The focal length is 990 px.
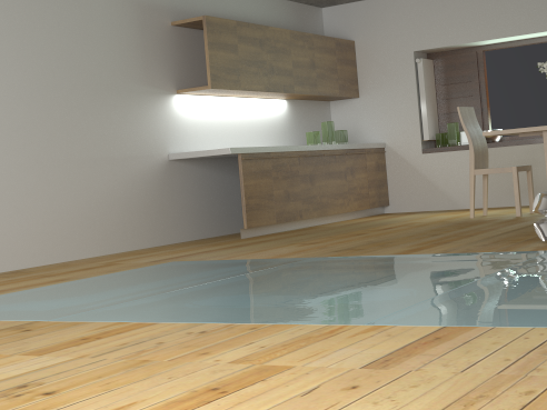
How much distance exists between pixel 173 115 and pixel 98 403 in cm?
657

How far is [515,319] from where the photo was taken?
3.23 metres

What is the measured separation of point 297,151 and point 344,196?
3.42 feet

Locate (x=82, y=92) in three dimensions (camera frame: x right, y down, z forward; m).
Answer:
(-1.52, -0.90, 7.78)

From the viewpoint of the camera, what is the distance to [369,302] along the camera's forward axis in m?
3.89

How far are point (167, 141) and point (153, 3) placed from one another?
1235 millimetres

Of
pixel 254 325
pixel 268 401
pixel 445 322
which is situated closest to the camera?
pixel 268 401

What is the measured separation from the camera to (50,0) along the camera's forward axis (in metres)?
7.51

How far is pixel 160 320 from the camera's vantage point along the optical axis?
151 inches

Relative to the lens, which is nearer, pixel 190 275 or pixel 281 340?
pixel 281 340

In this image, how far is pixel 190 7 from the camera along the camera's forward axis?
361 inches

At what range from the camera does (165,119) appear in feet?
28.6

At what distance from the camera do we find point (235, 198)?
9.66 m

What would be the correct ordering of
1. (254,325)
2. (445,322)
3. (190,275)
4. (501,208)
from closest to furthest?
(445,322), (254,325), (190,275), (501,208)

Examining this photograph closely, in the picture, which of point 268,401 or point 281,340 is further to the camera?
point 281,340

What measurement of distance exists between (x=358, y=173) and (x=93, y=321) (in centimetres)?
692

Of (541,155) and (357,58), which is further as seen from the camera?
(357,58)

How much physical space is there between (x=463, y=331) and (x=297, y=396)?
90 cm

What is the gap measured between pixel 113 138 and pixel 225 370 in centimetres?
558

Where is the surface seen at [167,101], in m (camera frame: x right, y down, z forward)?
(-0.95, -0.93, 8.77)

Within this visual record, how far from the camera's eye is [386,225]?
9035 mm

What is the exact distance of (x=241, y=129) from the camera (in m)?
9.84

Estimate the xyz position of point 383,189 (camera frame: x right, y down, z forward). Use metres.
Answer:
(1.22, -0.18, 11.15)
